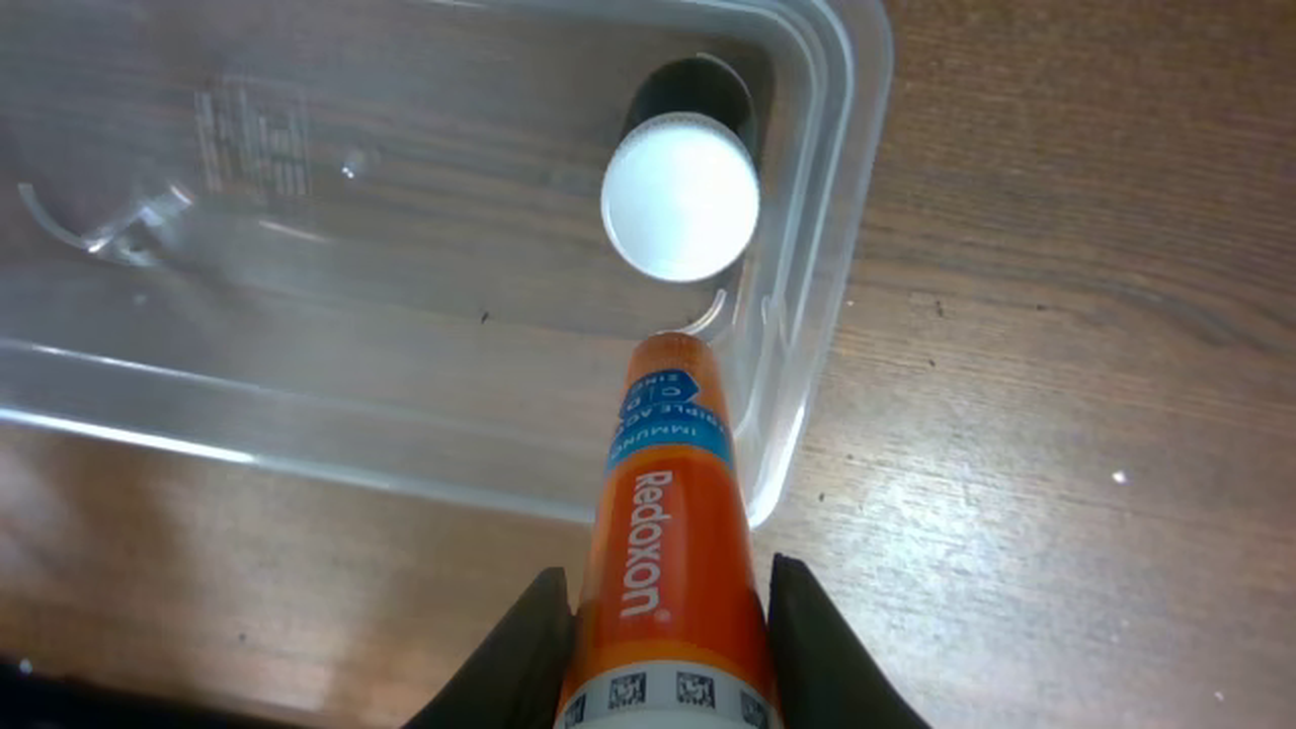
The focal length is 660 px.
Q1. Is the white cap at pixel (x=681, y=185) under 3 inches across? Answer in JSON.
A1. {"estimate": true}

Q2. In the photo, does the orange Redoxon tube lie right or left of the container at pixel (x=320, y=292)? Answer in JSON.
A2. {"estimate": "right"}

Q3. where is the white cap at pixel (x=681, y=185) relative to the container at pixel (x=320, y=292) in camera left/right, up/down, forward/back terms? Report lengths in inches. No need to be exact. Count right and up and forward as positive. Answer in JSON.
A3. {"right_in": 5, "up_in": 0, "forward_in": -6}

